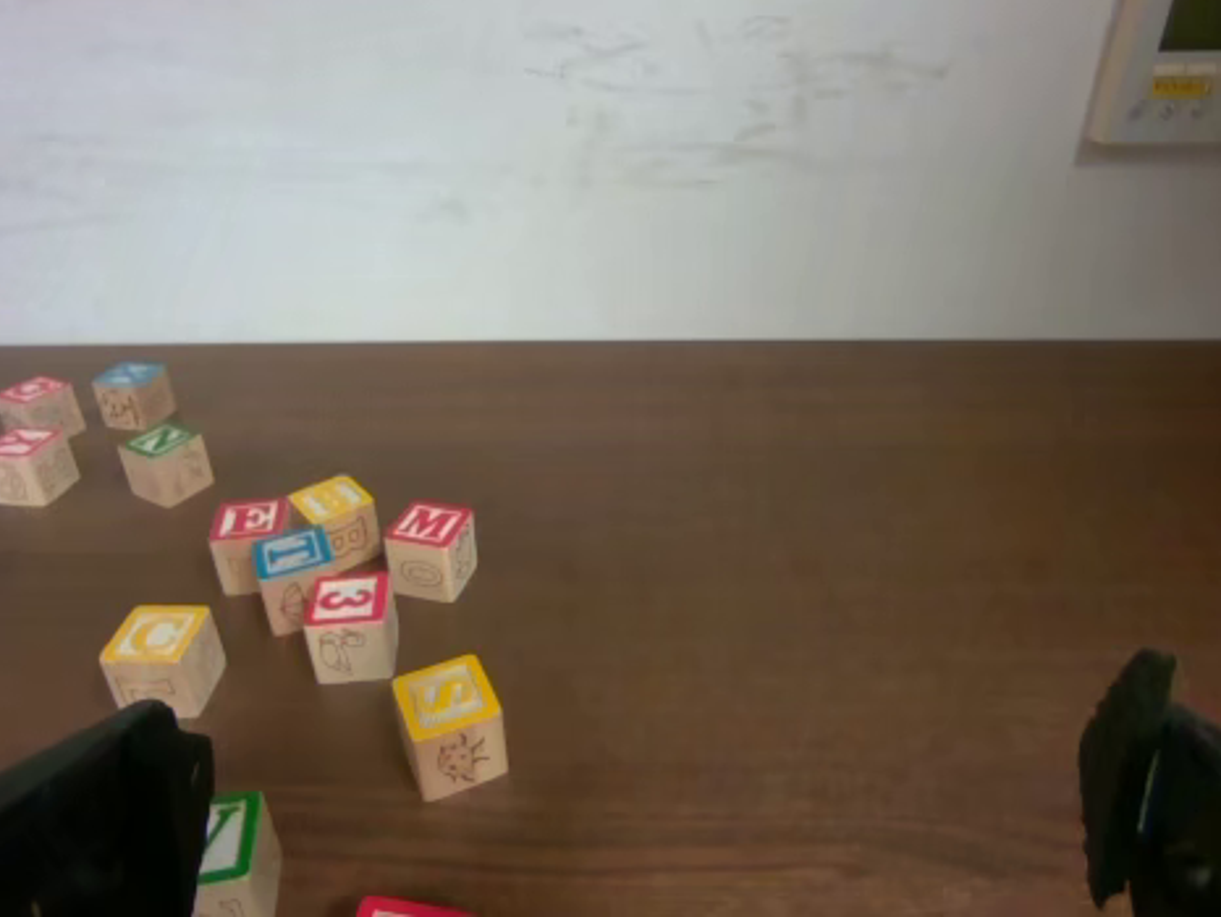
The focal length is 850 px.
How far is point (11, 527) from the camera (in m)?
0.426
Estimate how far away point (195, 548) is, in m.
0.412
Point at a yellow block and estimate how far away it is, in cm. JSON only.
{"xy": [446, 698], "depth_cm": 28.6}
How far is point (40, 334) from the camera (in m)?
0.627
